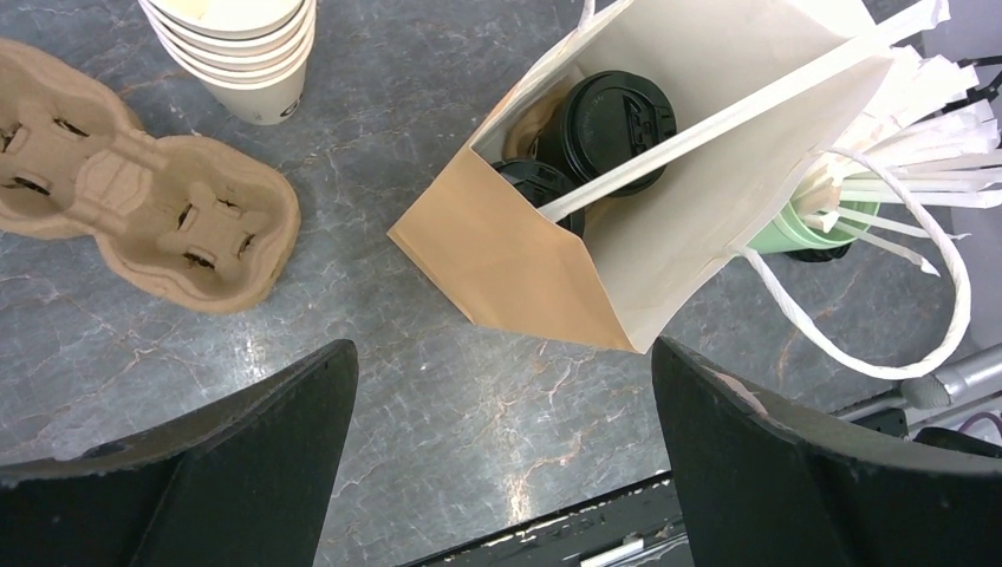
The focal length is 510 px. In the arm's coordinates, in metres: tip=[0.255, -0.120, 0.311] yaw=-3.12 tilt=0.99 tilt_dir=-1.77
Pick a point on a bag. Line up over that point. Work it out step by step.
Bag: pixel (756, 64)
Spot straight below the gripper: (393, 333)
Error right in the image ≈ 0.190 m
Error up in the image ≈ 0.162 m
Image right, in the arm's axes = (cos(yaw), sin(yaw)) = (cos(-3.12), sin(-3.12)) = (-1.000, -0.022)
Image up, in the arm's axes = (-sin(yaw), cos(yaw)) = (0.022, -1.000)
Move = error right · image right + error up · image up = 0.190 · (-1.000, -0.022) + 0.162 · (0.022, -1.000) = (-0.186, -0.166) m
Target = tip + move = (0.255, -0.120) + (-0.186, -0.166) = (0.069, -0.286) m
Length of the move = √((-0.186)² + (-0.166)²) = 0.249 m
Lined up already (within 0.02 m)? 0.249 ≥ 0.02, so no
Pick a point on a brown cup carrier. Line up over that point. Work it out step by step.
Brown cup carrier: pixel (186, 209)
Spot straight below the gripper: (393, 333)
Error right in the image ≈ -0.150 m
Error up in the image ≈ 0.089 m
Image right, in the arm's axes = (cos(yaw), sin(yaw)) = (cos(-3.12), sin(-3.12)) = (-1.000, -0.022)
Image up, in the arm's axes = (-sin(yaw), cos(yaw)) = (0.022, -1.000)
Move = error right · image right + error up · image up = -0.150 · (-1.000, -0.022) + 0.089 · (0.022, -1.000) = (0.152, -0.086) m
Target = tip + move = (0.255, -0.120) + (0.152, -0.086) = (0.407, -0.206) m
Length of the move = √(0.152² + (-0.086)²) = 0.175 m
Lined up already (within 0.02 m)? 0.175 ≥ 0.02, so no
